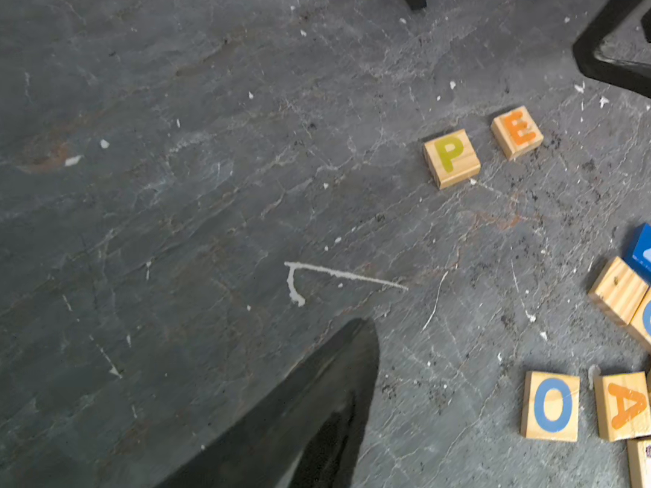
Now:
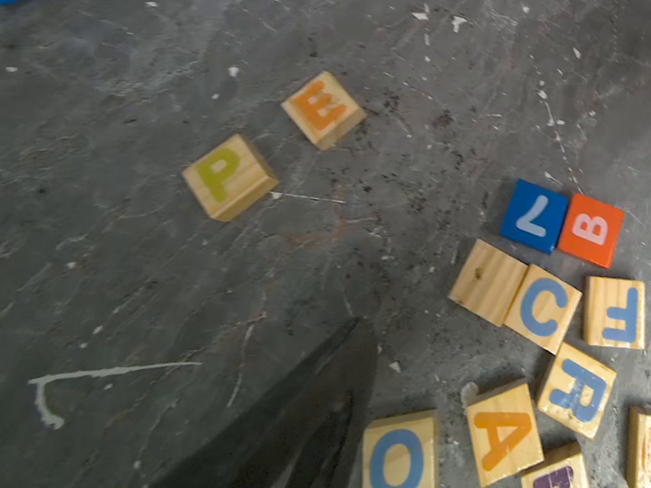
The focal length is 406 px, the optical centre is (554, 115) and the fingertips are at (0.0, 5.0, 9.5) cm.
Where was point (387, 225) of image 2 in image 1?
[546, 228]
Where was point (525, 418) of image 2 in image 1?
[642, 397]
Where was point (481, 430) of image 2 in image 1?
[612, 397]
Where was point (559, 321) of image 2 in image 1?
out of view
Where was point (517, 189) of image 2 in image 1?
[643, 229]
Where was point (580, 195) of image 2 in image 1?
out of view
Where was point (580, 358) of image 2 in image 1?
out of view
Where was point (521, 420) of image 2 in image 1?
[640, 398]
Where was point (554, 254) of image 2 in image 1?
out of view
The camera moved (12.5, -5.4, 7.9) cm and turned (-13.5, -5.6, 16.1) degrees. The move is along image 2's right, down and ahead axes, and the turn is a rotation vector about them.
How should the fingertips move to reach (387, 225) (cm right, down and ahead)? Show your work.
In image 1: (546, 228)
Lens distortion: small
Without the rotation = (546, 228) rotated by (13.5, 5.6, -16.1) degrees = (603, 123)
Disparity in x = 603 - 387 = 216 px
Pixels from centre = 603 - 554 = 49 px
Depth = (focal length × move right - pixels from centre × move ahead) / disparity = (406 × 12.5 - 49 × 7.9) / 216 = (5075 - 387.1) / 216 = 4687.9 / 216 = 21.7 cm
Right of the camera ≈ -8.9 cm
Down from the camera ≈ 5.5 cm
Offset = (right, down, depth) - fingertips = (-8.9, 5.5, 21.7) - (0.0, 5.0, 9.5) = (-8.9, 0.5, 12.2) cm
Is that point where the fingertips would close? no
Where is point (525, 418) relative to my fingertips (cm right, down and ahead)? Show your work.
In image 1: (642, 397)
Lens distortion: small
Without the rotation = (642, 397) rotated by (13.5, 5.6, -16.1) degrees = (728, 245)
Disparity in x = 728 - 525 = 203 px
Pixels from centre = 728 - 554 = 174 px
Depth = (focal length × move right - pixels from centre × move ahead) / disparity = (406 × 12.5 - 174 × 7.9) / 203 = (5075 - 1374.6) / 203 = 3700.4 / 203 = 18.2 cm
Right of the camera ≈ -1.3 cm
Down from the camera ≈ 12.7 cm
Offset = (right, down, depth) - fingertips = (-1.3, 12.7, 18.2) - (0.0, 5.0, 9.5) = (-1.3, 7.7, 8.7) cm
Is that point where the fingertips would close? no
